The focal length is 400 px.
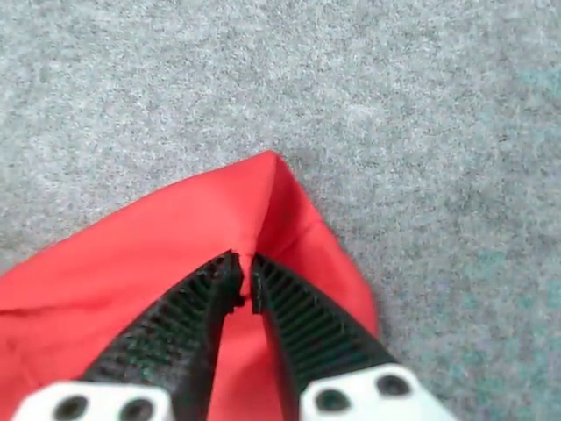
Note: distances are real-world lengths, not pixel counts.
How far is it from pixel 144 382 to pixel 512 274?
5.16 inches

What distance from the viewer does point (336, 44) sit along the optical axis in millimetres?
170

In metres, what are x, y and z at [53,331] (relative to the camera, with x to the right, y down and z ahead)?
(-0.080, 0.046, 0.145)

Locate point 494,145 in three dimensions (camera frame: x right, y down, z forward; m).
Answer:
(0.085, -0.023, 0.155)

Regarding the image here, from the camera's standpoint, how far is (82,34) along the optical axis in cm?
18.3

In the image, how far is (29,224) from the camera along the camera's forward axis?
0.17m

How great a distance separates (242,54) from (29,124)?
100 millimetres

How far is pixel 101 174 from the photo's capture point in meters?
0.17

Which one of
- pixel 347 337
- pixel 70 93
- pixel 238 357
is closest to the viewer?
pixel 347 337

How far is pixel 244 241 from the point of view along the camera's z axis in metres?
0.14

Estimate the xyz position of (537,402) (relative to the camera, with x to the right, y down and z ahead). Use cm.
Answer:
(9.1, 6.9, 13.7)

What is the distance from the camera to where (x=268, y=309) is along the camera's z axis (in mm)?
107

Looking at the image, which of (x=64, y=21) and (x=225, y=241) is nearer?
(x=225, y=241)

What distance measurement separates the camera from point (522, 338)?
14.2cm

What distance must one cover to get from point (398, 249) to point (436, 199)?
25mm

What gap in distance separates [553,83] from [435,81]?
0.148 feet

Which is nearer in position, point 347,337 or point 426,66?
point 347,337

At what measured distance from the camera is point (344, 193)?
0.517ft

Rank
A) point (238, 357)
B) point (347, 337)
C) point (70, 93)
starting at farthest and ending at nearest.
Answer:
1. point (70, 93)
2. point (238, 357)
3. point (347, 337)

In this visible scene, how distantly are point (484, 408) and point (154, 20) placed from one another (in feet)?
0.67

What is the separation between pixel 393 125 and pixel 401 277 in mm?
60

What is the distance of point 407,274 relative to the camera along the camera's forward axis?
5.88 inches

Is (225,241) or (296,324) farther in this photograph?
(225,241)
